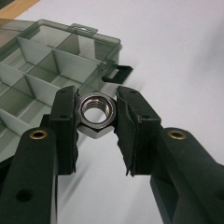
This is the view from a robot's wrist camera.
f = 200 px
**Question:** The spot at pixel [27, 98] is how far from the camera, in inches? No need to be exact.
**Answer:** 9 inches

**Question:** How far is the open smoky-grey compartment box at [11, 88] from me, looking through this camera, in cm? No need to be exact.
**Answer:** 19 centimetres

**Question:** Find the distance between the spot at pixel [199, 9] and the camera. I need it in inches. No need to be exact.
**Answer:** 15 inches

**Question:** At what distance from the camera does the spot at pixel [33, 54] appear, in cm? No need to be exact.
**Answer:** 26 centimetres

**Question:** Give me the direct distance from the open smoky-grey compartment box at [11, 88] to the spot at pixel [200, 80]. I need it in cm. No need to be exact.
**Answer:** 22 centimetres

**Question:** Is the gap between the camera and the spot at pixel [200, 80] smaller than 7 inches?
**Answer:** no

